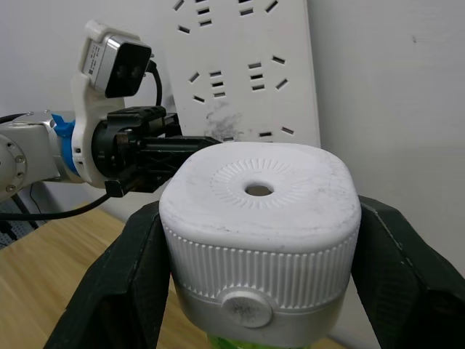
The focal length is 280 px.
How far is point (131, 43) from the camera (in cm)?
17.5
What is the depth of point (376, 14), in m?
0.160
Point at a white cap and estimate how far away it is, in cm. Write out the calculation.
Pixel: (262, 263)
Edges: (164, 227), (353, 254)
Span in pixels = √((353 − 164)² + (254 − 227)²) = 191 px
Actual span ≈ 4.9 cm
Depth = focal length × actual span / span in pixels = 280 × 4.9 / 191 = 7.2 cm
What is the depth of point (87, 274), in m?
0.062
